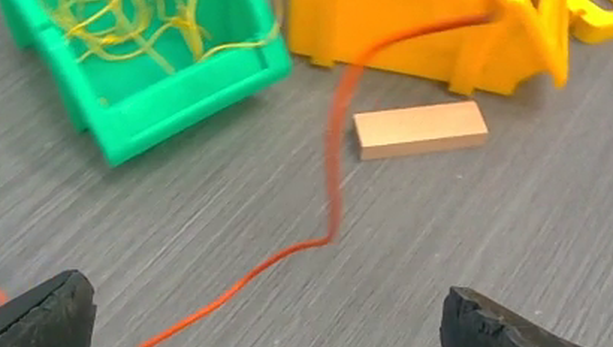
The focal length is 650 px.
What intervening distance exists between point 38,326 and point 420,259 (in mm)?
255

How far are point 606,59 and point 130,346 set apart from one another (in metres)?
0.354

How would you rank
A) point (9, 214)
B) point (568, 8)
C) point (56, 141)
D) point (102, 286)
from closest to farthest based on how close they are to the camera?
point (102, 286), point (9, 214), point (56, 141), point (568, 8)

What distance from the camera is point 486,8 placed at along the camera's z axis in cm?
36.5

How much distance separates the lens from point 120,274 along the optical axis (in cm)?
33.0

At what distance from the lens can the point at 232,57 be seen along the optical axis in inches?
14.51

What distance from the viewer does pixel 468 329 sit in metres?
0.130

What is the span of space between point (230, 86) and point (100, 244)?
4.47 inches

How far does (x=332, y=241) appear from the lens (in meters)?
0.347

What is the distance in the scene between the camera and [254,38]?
375 mm

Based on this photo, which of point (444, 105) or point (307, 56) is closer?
point (444, 105)

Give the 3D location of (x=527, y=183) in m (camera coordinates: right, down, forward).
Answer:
(0.126, 0.006, 0.377)

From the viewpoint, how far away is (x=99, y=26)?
43.3 cm

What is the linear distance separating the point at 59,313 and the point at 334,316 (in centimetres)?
21.1

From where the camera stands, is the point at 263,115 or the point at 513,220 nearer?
the point at 513,220

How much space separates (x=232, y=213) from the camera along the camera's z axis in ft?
1.167

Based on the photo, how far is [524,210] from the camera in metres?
0.365

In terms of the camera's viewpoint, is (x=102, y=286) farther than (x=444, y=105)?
No

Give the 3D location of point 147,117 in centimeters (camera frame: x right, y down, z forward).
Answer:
(-8.6, -3.0, 34.7)

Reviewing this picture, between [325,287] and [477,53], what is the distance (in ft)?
0.548

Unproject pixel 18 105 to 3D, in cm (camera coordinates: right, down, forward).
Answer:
(-18.1, -4.2, 40.1)

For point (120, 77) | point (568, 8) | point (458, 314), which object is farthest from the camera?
point (568, 8)

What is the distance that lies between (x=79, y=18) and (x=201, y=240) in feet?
0.612
